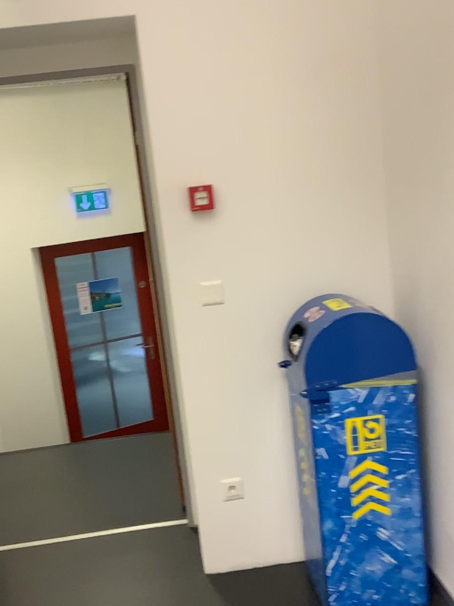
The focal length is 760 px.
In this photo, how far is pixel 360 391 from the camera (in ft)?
8.09

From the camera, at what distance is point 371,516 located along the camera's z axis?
2.56 metres

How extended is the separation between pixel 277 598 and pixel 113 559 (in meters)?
0.78

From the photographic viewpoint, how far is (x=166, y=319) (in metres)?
2.85

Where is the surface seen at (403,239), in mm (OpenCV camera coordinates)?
(633, -225, 2761)

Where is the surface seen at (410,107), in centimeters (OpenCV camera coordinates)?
(60, -64, 253)

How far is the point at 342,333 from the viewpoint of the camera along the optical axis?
2445 mm

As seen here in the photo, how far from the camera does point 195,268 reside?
281 cm

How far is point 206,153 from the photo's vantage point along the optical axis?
274 cm

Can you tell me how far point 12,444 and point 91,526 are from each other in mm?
1484

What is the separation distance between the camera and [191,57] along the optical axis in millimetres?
2676

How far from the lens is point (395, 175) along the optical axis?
2.73 meters

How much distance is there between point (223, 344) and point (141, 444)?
1.97 metres

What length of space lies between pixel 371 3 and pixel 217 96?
61 centimetres

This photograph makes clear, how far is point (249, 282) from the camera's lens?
9.30 feet

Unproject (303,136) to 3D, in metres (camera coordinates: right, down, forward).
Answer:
(0.27, -0.60, 2.76)

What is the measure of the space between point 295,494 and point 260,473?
18 cm
